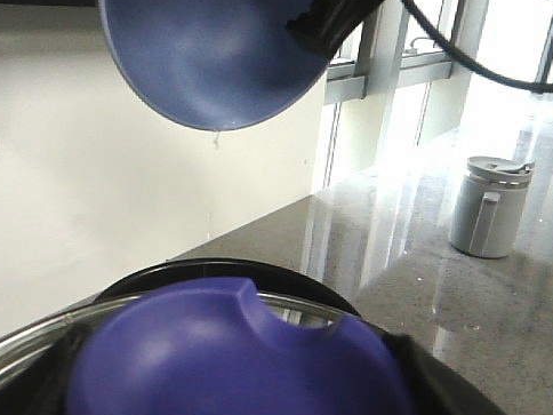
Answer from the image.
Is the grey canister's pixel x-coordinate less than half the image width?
no
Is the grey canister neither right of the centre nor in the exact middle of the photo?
no
